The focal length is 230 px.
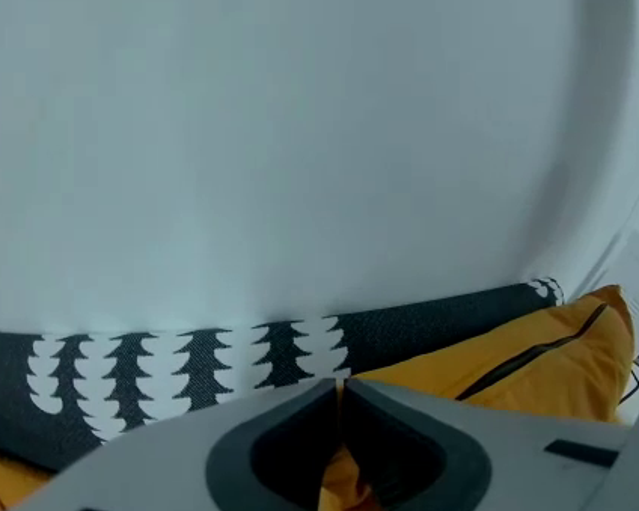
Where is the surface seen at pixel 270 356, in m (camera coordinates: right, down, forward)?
(-0.042, 0.084, 0.179)

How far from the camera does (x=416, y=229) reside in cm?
18.1

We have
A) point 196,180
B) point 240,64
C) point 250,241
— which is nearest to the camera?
point 240,64

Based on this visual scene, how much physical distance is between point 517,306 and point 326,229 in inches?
12.36

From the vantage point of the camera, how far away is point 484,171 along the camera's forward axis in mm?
161

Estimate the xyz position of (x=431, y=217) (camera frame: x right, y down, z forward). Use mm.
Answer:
(94, -33, 177)

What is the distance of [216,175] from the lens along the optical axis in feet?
0.400

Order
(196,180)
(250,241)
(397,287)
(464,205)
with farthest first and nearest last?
(397,287), (464,205), (250,241), (196,180)

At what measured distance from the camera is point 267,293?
181mm

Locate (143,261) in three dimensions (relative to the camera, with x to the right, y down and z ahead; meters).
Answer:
(-0.121, 0.003, 0.138)

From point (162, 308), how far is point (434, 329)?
0.260 m

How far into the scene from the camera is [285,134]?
119mm

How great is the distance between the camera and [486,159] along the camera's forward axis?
0.154 metres

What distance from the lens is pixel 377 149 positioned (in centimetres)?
13.5

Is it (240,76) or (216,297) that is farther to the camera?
(216,297)

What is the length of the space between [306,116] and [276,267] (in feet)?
0.339

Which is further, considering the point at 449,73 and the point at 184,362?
the point at 184,362

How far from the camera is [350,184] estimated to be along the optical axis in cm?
14.5

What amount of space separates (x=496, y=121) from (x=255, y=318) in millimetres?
261

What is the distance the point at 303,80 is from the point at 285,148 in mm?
38

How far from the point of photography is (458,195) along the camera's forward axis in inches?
6.69

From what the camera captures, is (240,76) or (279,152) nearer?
(240,76)

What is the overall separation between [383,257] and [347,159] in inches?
3.56
